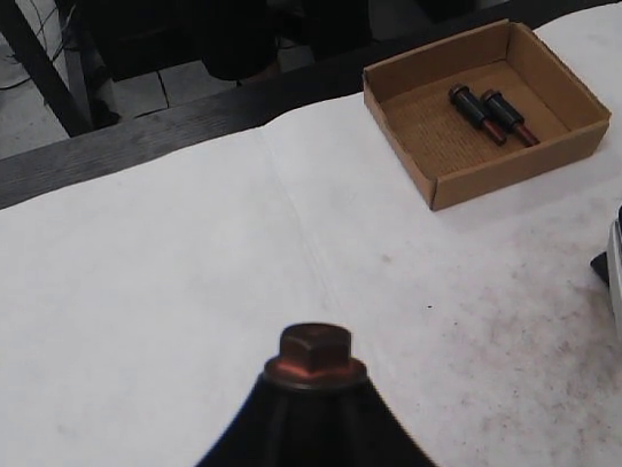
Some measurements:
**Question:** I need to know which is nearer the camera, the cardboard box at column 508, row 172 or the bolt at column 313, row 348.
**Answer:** the bolt

